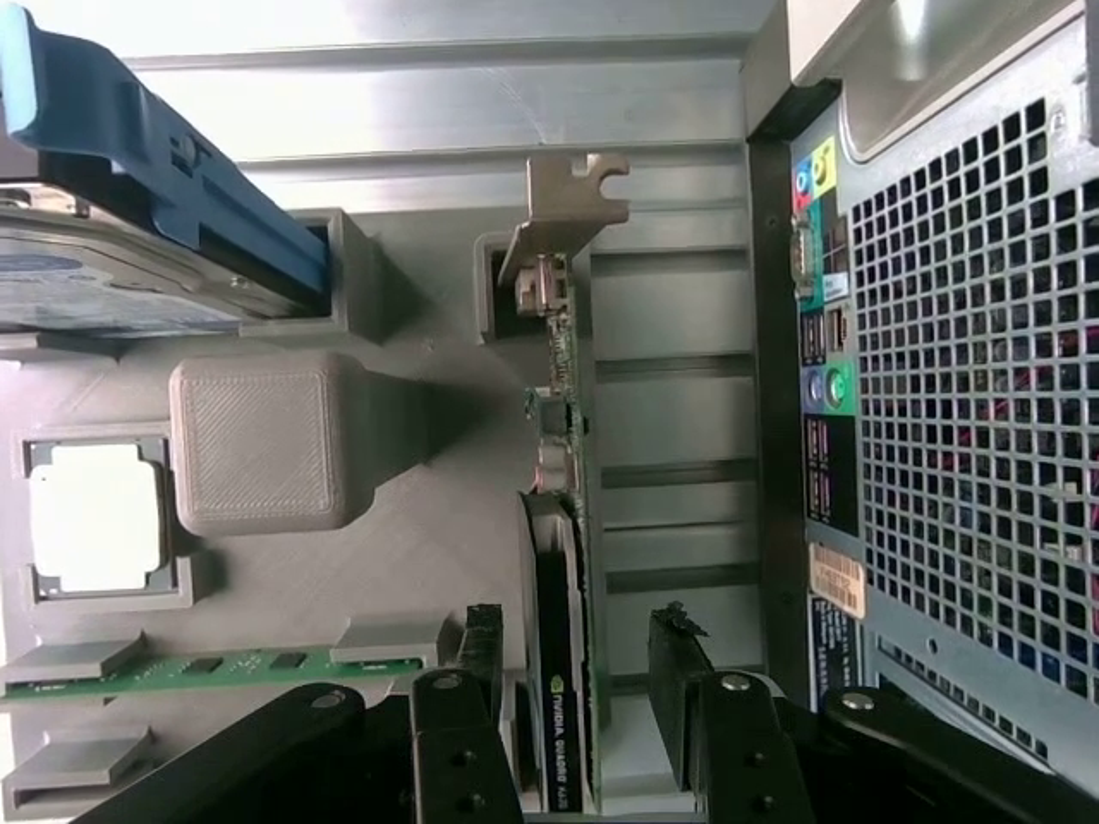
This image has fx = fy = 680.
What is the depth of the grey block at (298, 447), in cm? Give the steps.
Physical size ≈ 2.8 cm
Edges: (293, 352), (303, 530)
Apparent size = √((303 - 293)² + (530 - 352)²) = 178 px
Depth = focal length × physical size / apparent size = 680 × 2.8 / 178 = 10.7 cm
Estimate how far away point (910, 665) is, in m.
0.185
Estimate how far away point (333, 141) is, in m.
0.247
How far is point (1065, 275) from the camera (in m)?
0.122
